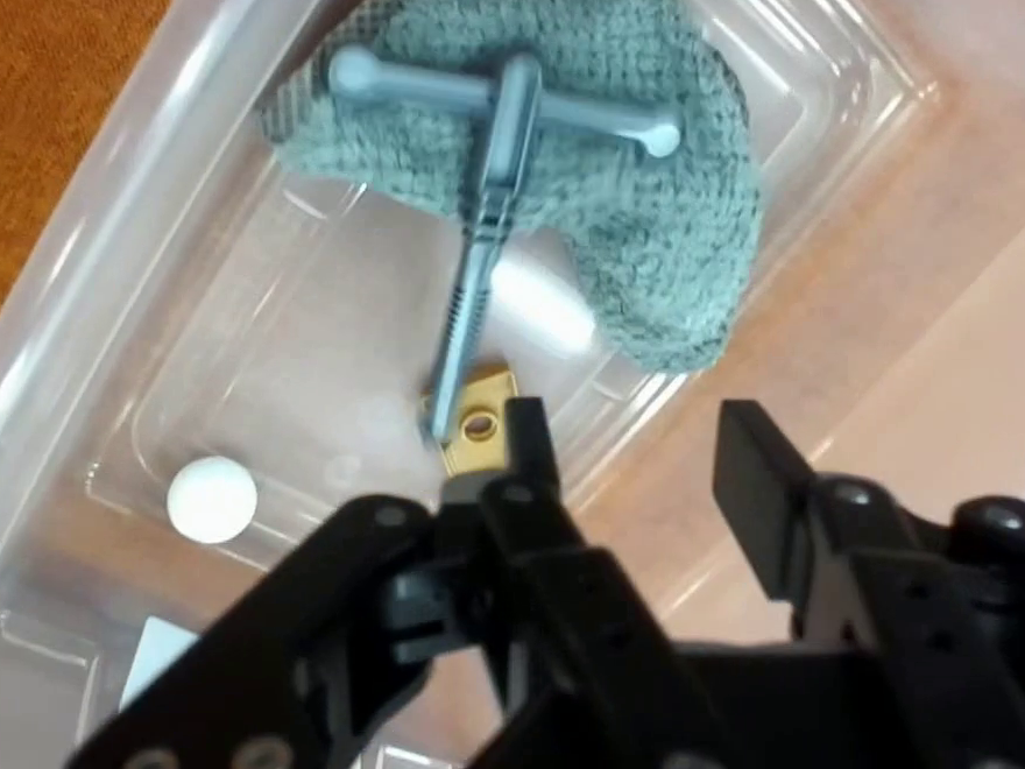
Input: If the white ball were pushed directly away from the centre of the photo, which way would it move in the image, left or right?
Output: left
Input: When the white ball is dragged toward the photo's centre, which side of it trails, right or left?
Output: left
